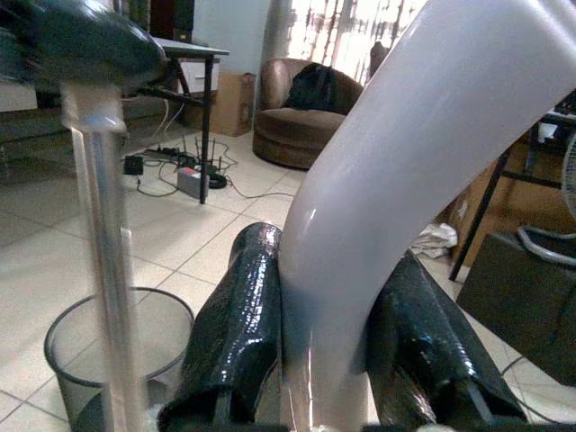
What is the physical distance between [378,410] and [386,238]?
3.0cm

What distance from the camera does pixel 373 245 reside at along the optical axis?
0.201 feet

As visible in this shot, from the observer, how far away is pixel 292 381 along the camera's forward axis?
2.96 inches

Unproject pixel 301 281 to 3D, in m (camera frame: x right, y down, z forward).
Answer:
(0.002, 0.012, 0.067)

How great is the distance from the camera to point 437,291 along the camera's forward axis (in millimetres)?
65

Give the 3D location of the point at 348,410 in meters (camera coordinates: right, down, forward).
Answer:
(0.013, 0.042, 0.077)

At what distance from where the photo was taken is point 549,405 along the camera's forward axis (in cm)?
88.6

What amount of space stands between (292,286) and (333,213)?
0.66 inches

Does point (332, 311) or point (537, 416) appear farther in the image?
point (537, 416)

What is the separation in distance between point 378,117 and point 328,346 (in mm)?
43

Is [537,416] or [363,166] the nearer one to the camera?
[363,166]

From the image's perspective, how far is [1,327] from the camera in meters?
0.86

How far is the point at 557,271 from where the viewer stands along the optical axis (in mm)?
945

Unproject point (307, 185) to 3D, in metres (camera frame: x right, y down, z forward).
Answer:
(0.004, -0.005, 0.070)

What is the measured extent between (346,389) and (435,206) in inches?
1.60

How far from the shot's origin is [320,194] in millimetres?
65

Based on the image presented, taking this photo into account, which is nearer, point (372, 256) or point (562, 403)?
point (372, 256)

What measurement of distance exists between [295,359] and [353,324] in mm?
15

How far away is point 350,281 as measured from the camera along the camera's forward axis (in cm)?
6.3

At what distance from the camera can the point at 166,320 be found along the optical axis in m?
0.72
